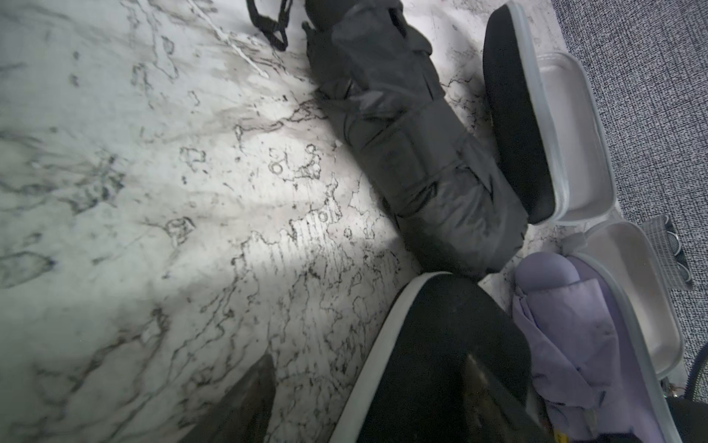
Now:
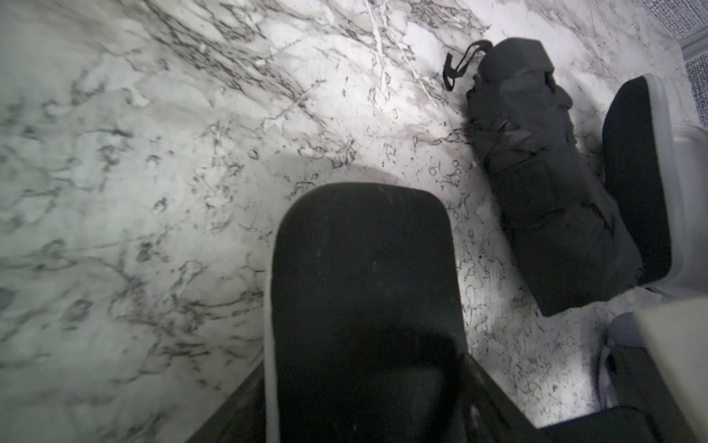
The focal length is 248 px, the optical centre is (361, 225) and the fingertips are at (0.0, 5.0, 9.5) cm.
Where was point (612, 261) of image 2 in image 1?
[496, 229]
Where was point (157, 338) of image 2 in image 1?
out of view
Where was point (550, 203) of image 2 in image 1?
[421, 178]
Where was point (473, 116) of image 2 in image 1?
[319, 82]
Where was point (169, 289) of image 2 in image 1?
out of view
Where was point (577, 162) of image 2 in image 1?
[444, 121]
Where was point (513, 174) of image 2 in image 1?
[376, 149]
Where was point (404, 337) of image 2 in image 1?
out of view
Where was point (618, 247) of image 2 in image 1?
[499, 211]
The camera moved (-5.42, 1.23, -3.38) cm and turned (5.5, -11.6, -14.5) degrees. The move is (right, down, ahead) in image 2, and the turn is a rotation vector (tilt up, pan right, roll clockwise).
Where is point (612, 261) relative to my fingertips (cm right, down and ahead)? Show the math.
Same point in image 1: (496, 229)
Lens distortion: small
Without the rotation = (496, 229) rotated by (-5.5, 11.6, 14.5) degrees = (563, 301)
Shift in x = 563 − 612 = -49 px
Pixels from centre = 563 − 361 = 202 px
Depth = (focal length × move right − pixels from centre × move ahead) / shift = (248 × (-5.42) − 202 × (-3.38)) / (-49) = (-1344.16 − (-682.76)) / (-49) = -661.4 / (-49) = 13.5 cm
Right of the camera ≈ 13.7 cm
Down from the camera ≈ 1.8 cm
From the fingertips = (right, down, depth) − fingertips = (13.7, 1.8, 13.5) − (0.0, 5.0, 9.5) = (13.7, -3.2, 4.0) cm
Between the fingers? no
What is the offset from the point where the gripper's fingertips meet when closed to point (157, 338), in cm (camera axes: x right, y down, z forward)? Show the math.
Same point in image 1: out of view, so can't triangulate
Depth by eye ≈ 8.7 cm
Right of the camera ≈ -7.2 cm
Down from the camera ≈ 3.7 cm
From the fingertips = (right, down, depth) − fingertips = (-7.2, 3.7, 8.7) − (0.0, 5.0, 9.5) = (-7.2, -1.3, -0.8) cm
Between the fingers? no
